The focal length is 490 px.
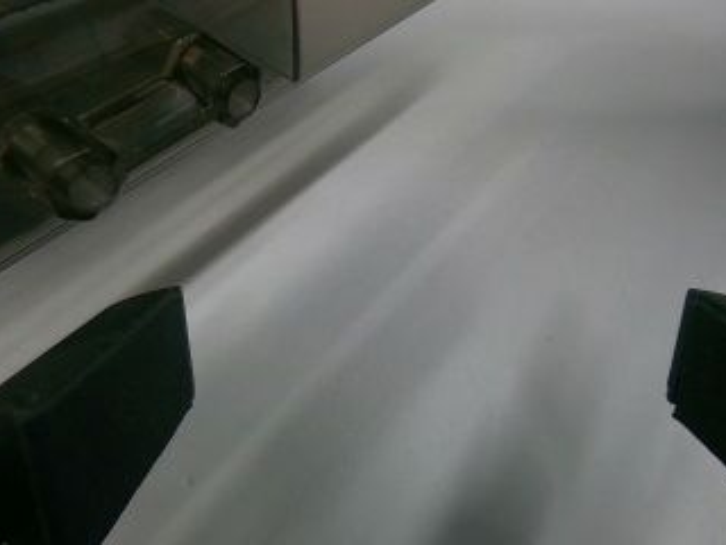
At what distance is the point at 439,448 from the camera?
0.124m

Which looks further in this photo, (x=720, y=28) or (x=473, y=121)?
(x=720, y=28)

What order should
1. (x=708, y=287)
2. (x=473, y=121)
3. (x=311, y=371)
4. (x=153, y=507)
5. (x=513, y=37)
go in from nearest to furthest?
(x=153, y=507) → (x=311, y=371) → (x=708, y=287) → (x=473, y=121) → (x=513, y=37)

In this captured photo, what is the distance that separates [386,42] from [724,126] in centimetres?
16.0

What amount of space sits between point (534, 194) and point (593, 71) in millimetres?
99

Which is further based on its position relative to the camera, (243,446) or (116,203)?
(116,203)

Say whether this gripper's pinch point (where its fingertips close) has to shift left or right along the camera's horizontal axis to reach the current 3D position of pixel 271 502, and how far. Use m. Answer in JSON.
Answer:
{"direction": "left", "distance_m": 0.037}

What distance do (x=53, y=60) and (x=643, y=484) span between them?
0.625 ft

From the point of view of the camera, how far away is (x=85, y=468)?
0.063m

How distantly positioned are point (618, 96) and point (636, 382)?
0.147m

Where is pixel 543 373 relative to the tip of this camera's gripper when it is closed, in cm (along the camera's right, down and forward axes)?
(3.6, 2.2, 2.5)

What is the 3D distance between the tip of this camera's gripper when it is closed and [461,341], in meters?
0.036

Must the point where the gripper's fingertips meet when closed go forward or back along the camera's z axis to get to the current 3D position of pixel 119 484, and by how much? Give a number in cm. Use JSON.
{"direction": "back", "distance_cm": 4.1}

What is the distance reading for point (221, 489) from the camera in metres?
0.117

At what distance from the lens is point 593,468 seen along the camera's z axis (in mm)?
122

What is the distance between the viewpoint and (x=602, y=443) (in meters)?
0.125

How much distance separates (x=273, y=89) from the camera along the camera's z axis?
0.688 ft

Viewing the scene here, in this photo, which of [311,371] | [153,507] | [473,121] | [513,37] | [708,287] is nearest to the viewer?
[153,507]

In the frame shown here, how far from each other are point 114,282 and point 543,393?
13.0cm

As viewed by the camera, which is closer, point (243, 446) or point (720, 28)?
point (243, 446)

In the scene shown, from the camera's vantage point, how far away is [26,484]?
0.181ft

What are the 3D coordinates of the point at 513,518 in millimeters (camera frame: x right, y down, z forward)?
(36, 58, 114)

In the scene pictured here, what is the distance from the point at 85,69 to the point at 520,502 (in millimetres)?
167

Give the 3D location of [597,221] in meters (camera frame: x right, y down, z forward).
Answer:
(0.085, -0.018, 0.173)

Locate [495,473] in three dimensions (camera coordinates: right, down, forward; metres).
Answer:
(0.033, 0.050, 0.121)

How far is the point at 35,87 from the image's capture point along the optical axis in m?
0.135

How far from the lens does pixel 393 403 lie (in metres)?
0.131
